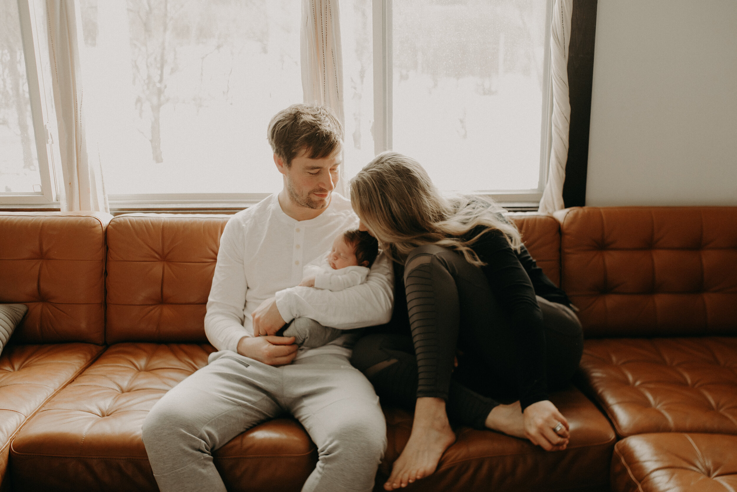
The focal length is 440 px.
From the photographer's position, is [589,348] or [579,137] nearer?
[589,348]

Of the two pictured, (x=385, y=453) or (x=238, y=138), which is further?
(x=238, y=138)

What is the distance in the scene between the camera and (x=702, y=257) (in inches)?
74.6

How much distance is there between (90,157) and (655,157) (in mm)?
2805

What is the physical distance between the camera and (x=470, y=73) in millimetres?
2293

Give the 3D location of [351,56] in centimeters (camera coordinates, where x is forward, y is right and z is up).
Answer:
(227, -9, 97)

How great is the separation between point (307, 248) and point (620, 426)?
1.15m

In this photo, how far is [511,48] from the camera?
2.27 m

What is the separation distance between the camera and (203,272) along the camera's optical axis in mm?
1902

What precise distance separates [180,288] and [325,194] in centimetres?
79

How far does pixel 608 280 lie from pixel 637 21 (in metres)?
1.26

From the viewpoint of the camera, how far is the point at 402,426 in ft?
4.39

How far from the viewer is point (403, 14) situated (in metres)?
2.25

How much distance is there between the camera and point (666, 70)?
6.99 ft

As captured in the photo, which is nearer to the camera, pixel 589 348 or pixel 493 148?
pixel 589 348

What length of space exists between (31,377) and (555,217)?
2.17 meters

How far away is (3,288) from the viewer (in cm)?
190

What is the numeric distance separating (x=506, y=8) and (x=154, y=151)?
199cm

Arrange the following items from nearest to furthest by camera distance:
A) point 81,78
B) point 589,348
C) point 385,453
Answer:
point 385,453 → point 589,348 → point 81,78

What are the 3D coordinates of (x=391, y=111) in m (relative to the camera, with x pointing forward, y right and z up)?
(2.33, 0.12, 0.70)

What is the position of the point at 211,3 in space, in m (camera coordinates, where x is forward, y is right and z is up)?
(2.27, -0.80, 1.23)

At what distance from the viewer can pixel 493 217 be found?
1454 millimetres

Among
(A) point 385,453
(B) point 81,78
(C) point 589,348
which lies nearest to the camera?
(A) point 385,453
